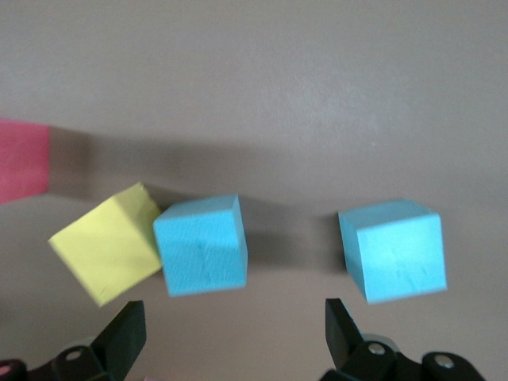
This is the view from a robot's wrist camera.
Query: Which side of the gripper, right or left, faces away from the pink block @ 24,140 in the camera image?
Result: right
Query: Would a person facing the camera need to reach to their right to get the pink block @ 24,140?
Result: yes
